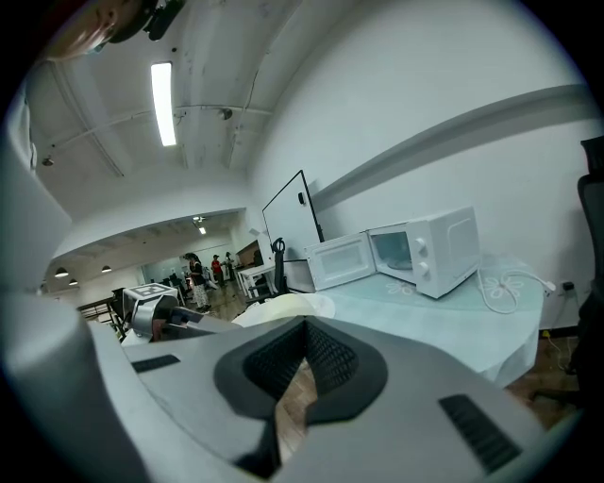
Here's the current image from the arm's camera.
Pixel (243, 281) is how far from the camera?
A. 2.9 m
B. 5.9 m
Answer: A. 2.9 m
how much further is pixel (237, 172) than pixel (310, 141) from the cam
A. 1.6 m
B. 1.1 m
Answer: A. 1.6 m
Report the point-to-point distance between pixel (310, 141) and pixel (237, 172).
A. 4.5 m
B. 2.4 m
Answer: B. 2.4 m
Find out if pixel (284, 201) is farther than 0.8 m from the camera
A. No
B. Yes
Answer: B. Yes
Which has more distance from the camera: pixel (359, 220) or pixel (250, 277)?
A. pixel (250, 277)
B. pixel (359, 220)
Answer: A. pixel (250, 277)
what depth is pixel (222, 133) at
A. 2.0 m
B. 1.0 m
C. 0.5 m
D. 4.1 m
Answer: A. 2.0 m
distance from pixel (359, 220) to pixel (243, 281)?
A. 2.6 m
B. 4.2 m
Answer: A. 2.6 m
